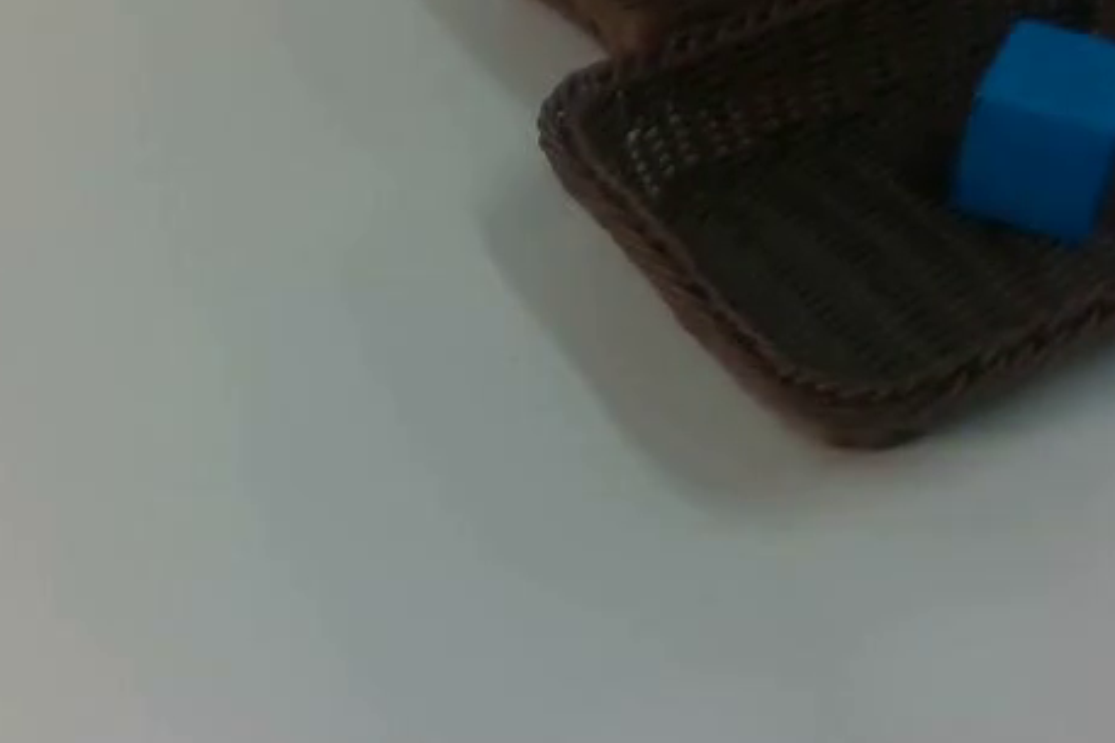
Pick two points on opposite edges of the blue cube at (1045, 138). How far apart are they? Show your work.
Physical span ≈ 6.8 cm
Opposite edges: (1017, 224), (1080, 34)
Span in pixels = √((1080 − 1017)² + (224 − 34)²) = 200 px
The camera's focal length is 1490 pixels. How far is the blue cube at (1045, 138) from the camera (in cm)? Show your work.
Distance = focal length × physical span / span in pixels = 1490 × 6.8 / 200 = 50.7 cm
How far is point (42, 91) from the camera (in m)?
0.667
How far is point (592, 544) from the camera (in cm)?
48.7
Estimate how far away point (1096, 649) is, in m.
0.448
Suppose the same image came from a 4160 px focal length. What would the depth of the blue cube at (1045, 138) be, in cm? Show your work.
Distance = focal length × physical span / span in pixels = 4160 × 6.8 / 200 = 141.4 cm
